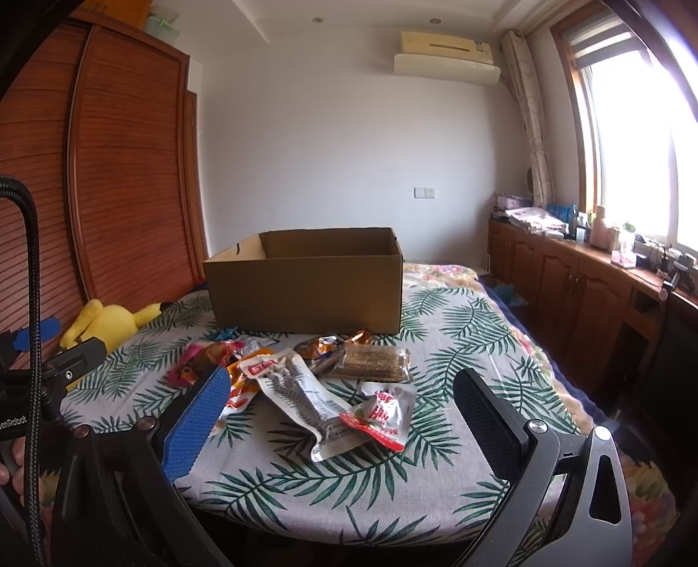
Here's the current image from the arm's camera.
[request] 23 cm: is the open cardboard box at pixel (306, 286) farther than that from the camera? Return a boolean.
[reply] true
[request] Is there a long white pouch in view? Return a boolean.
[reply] true
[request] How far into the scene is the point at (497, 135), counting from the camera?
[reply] 172.1 cm
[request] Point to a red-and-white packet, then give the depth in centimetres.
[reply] (384, 412), 23.7 cm
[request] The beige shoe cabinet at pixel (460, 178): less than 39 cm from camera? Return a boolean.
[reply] not in this picture
